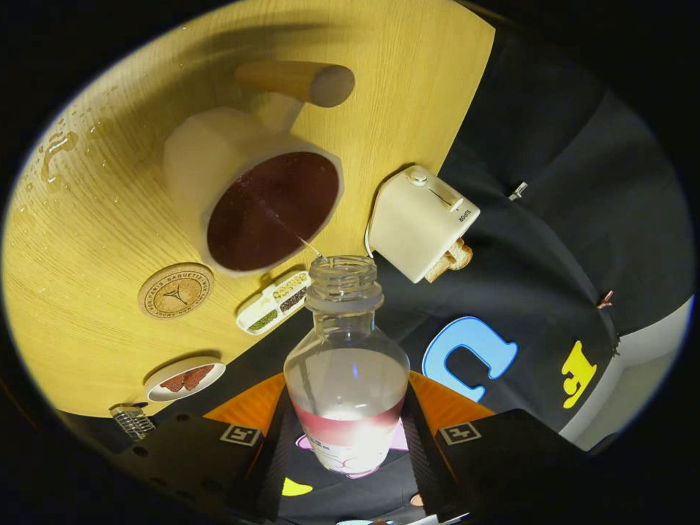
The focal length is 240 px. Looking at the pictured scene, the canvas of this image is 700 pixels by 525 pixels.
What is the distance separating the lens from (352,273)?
0.091 m

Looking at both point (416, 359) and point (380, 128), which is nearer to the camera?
point (380, 128)

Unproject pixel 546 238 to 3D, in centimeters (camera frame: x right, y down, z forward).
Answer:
(87.9, -13.5, 79.9)

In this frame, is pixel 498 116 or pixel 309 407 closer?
pixel 309 407

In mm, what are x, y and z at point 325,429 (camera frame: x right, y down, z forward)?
(-12, 93, 89)

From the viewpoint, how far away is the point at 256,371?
561 millimetres

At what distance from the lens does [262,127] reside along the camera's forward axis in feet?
0.264

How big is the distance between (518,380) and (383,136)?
34.97 inches

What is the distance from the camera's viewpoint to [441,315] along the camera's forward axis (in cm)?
65.9

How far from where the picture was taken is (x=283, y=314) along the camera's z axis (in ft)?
1.394

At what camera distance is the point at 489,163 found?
84.2 cm

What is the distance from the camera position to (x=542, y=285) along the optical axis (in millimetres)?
719

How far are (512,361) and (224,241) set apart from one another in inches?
34.14

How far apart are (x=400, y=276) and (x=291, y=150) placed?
25.98 inches

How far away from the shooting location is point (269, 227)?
132mm

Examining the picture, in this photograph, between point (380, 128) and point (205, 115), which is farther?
point (380, 128)

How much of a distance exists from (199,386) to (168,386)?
0.085 metres

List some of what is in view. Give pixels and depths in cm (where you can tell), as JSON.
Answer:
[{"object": "white cup", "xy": [259, 200]}, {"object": "cork coaster", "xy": [176, 290], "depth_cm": 19.7}, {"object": "nearly empty juice bottle", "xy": [346, 379], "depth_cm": 8.9}]
